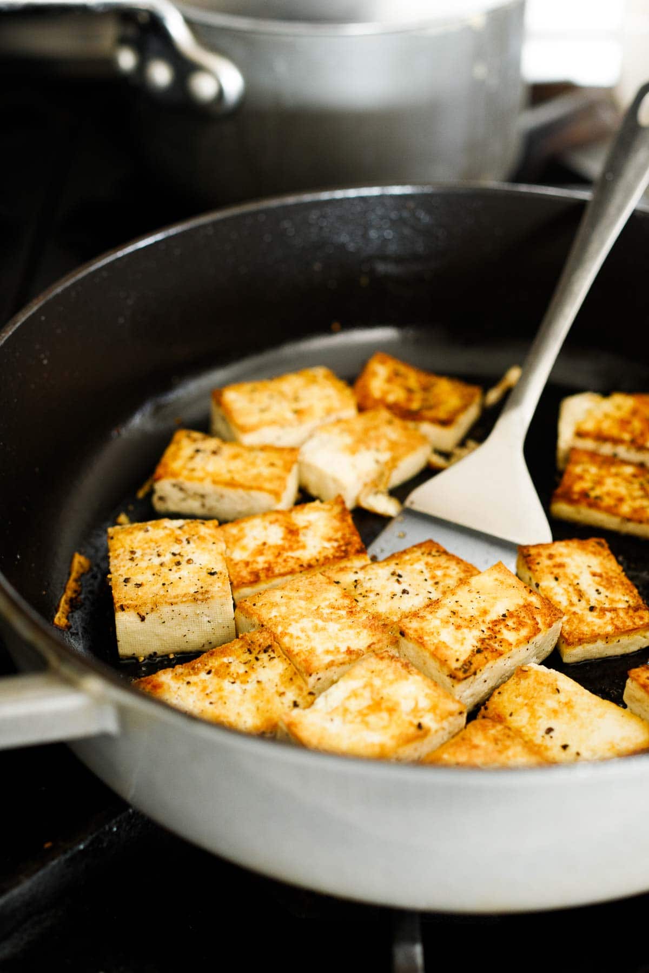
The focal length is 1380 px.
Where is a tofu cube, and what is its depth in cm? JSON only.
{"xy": [378, 712], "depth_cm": 34.0}
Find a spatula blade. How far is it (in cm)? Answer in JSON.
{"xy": [445, 537], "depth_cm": 44.0}
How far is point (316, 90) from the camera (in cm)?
50.3
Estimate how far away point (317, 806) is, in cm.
29.0
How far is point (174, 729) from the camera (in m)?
0.287
